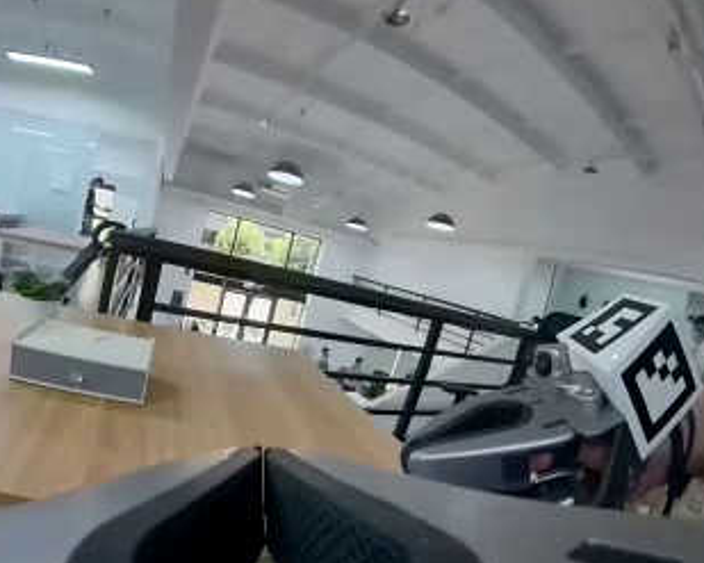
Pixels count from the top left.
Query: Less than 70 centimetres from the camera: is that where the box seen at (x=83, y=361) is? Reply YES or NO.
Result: YES
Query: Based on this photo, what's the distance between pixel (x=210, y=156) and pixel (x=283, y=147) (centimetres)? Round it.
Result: 141
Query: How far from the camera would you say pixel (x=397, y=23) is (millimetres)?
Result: 2149
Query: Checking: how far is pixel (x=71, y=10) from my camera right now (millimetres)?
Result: 2775
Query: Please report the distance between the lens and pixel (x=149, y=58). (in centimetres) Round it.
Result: 367
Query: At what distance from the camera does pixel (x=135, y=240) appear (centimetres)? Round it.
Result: 102
